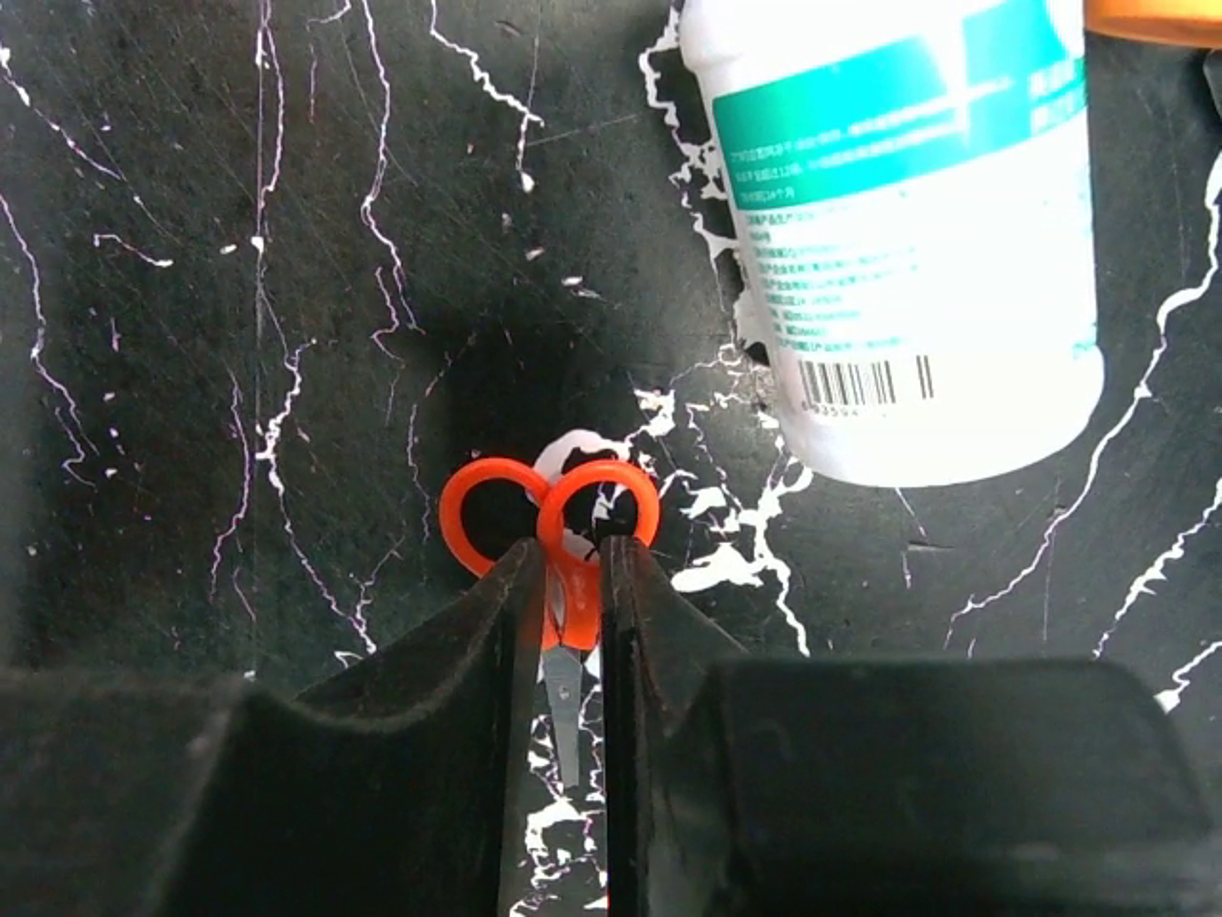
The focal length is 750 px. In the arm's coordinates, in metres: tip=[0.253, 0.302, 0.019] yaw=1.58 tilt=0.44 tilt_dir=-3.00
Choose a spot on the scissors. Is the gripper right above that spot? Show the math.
Scissors: pixel (550, 518)
Spot straight below the gripper: (573, 539)
Gap right in the picture ≈ -0.004 m
Gap up in the picture ≈ 0.006 m
Picture right, in the arm's axes = (cos(yaw), sin(yaw)) = (cos(1.58), sin(1.58)) = (-0.009, 1.000)
Picture up, in the arm's axes = (-sin(yaw), cos(yaw)) = (-1.000, -0.009)
Move = gap right · picture right + gap up · picture up = -0.004 · (-0.009, 1.000) + 0.006 · (-1.000, -0.009) = (-0.006, -0.004) m
Goal = tip + move = (0.253, 0.302) + (-0.006, -0.004) = (0.247, 0.298) m
Length of the move = √((-0.006)² + (-0.004)²) = 0.007 m
Lined up (within 0.02 m)? 0.007 < 0.02, so yes
